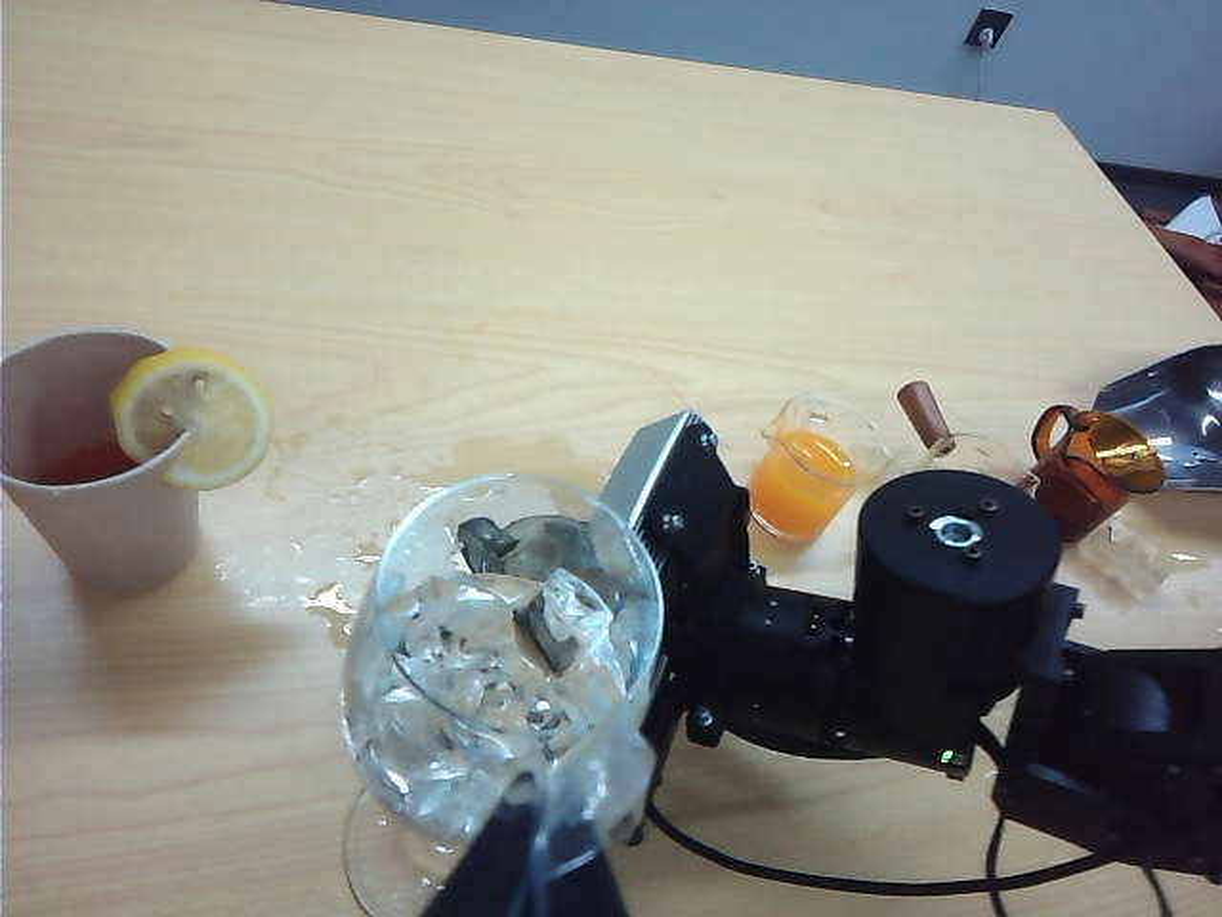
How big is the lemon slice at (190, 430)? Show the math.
Actual span ≈ 5.1 cm
Edge pixels: (190, 348), (190, 490)
Span in pixels = 490 - 348 = 142 px
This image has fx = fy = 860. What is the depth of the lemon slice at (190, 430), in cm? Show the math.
Depth = focal length · actual span / span in pixels = 860 · 5.1 / 142 = 30.9 cm
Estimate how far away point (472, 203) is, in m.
0.576
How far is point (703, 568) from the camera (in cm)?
31.9
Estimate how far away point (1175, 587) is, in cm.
52.7
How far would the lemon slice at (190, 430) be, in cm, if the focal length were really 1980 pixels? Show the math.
Depth = focal length · actual span / span in pixels = 1980 · 5.1 / 142 = 71.1 cm
